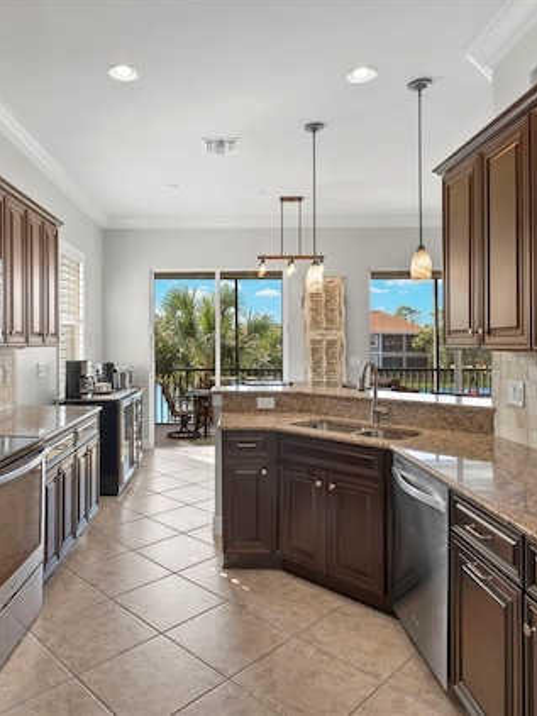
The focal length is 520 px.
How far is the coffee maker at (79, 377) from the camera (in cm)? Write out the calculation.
Opposite edges: (78, 359), (78, 398)
True span ≈ 37.2 cm
Span in the image = 398 − 359 = 39 px
Distance = focal length × true span ÷ span in the image = 520 × 37.2 ÷ 39 = 496.0 cm
